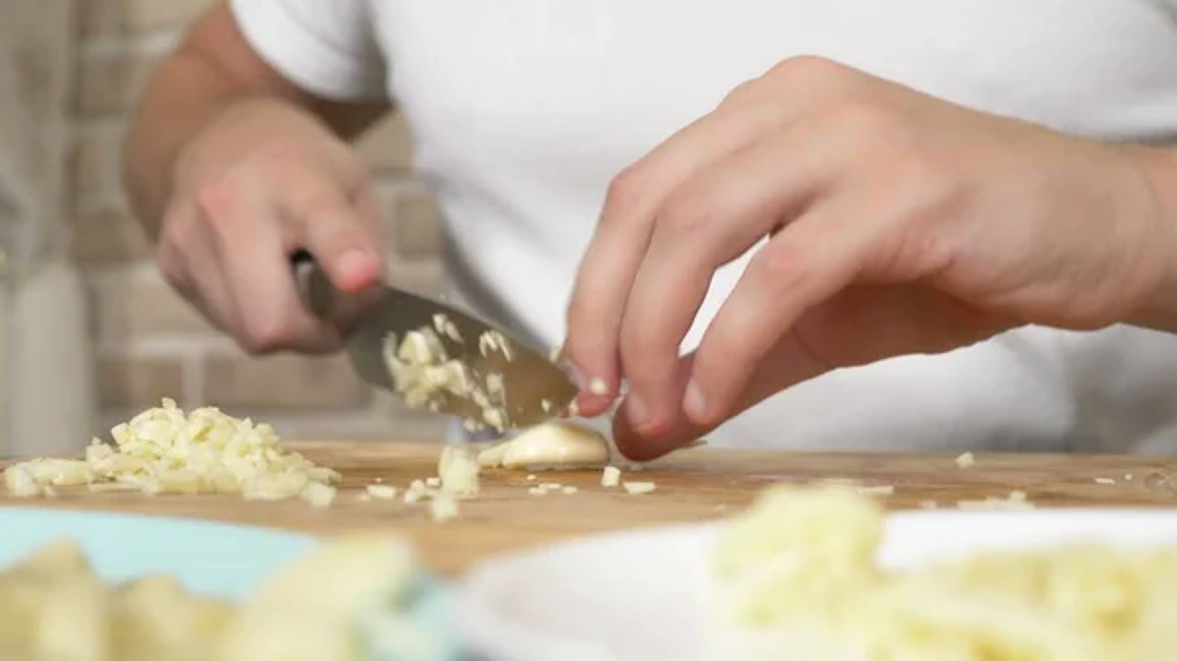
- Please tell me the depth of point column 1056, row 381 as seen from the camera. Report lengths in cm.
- approximately 93.7 cm
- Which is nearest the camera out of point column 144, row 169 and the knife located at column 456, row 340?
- the knife located at column 456, row 340
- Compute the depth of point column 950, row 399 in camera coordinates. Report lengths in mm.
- approximately 932 mm
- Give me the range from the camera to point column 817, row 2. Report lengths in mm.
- approximately 950 mm
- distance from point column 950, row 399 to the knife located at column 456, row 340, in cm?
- approximately 20.0 cm
